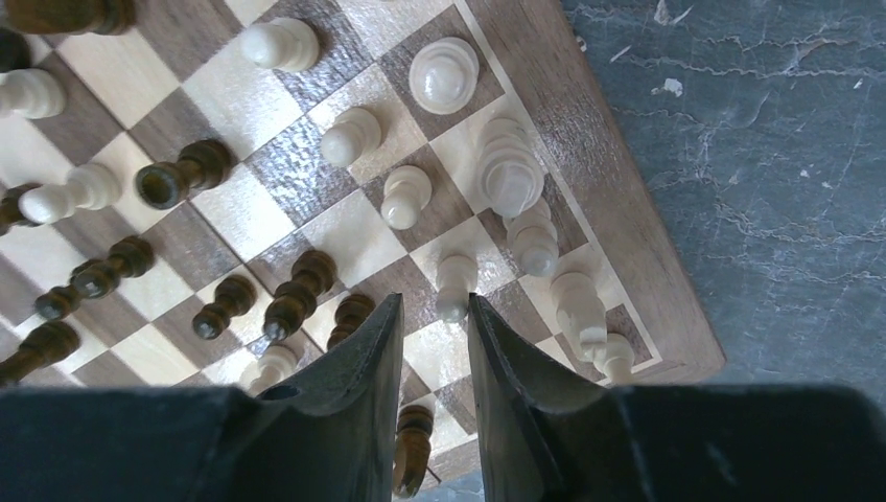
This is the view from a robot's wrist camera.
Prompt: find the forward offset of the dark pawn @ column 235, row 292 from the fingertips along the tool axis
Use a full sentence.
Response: Along the gripper's pointing direction, the dark pawn @ column 235, row 292 lies ahead of the fingertips by 0.018 m.

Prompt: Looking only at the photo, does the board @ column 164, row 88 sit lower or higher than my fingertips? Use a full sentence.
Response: The board @ column 164, row 88 is higher in the photo.

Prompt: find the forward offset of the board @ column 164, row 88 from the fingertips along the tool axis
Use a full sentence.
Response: Along the gripper's pointing direction, the board @ column 164, row 88 lies ahead of the fingertips by 0.058 m.

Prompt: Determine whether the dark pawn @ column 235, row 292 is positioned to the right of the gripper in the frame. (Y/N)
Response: N

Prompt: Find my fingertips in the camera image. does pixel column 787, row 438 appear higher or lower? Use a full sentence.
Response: Pixel column 787, row 438 is lower in the camera image.

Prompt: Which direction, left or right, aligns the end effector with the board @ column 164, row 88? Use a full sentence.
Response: The board @ column 164, row 88 lies to the gripper's left.

